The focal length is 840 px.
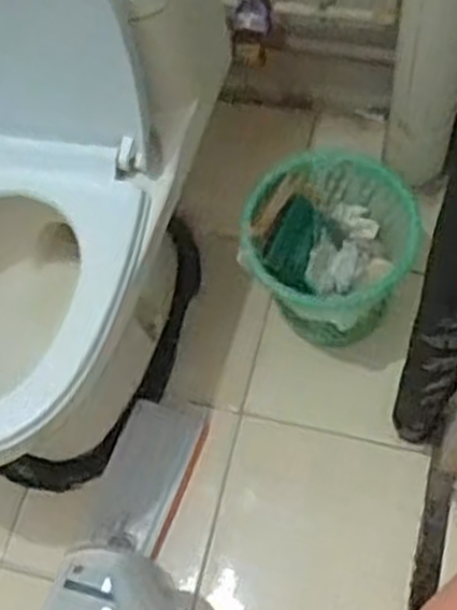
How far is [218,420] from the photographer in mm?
1343

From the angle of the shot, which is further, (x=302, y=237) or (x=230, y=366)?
(x=230, y=366)

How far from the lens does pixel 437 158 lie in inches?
52.60

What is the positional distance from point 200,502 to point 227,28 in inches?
29.64

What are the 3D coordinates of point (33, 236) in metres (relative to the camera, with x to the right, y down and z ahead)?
(-0.297, -0.106, 1.282)

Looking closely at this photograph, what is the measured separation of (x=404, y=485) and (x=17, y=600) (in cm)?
59.4

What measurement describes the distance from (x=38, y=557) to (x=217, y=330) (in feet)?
1.465

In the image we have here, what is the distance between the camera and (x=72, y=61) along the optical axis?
1.030 meters

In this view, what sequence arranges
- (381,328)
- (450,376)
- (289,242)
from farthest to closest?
(381,328) → (289,242) → (450,376)

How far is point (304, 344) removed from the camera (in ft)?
4.561

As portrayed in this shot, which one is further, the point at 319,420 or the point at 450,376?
the point at 319,420

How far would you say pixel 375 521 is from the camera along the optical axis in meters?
1.259

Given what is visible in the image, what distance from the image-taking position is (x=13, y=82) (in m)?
1.065

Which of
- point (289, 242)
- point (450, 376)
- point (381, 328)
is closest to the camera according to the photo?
point (450, 376)

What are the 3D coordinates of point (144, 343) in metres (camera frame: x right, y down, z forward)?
(-0.138, 0.062, 1.402)

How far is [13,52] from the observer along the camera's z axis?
40.54 inches

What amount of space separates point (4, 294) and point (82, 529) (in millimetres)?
377

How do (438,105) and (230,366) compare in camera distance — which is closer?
(438,105)

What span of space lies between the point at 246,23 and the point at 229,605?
0.899 m

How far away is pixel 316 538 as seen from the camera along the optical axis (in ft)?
4.145

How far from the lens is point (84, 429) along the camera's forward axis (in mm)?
1365

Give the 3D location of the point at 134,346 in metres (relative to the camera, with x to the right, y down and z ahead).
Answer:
(-0.153, 0.067, 1.394)

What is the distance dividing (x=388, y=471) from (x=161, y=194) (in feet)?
1.768
